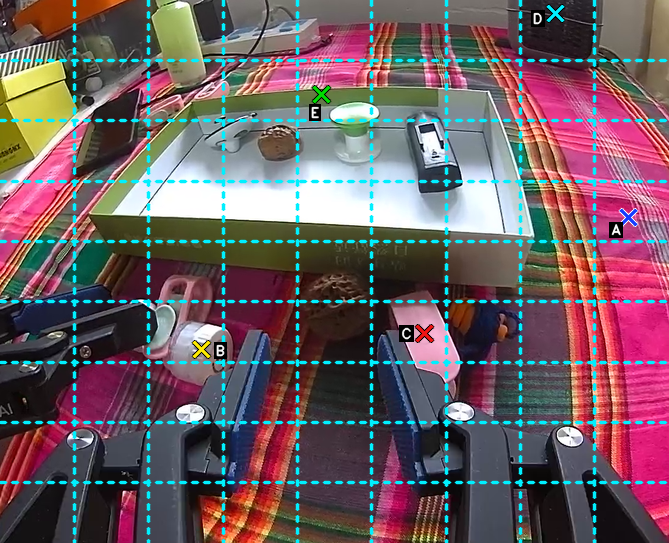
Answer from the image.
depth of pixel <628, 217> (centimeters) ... 18.2
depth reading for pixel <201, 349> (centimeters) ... 14.0
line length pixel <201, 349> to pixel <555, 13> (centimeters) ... 45.8
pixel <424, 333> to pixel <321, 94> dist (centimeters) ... 19.8
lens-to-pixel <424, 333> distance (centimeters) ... 13.7
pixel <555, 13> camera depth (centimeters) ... 28.9
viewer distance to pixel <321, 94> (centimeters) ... 25.4
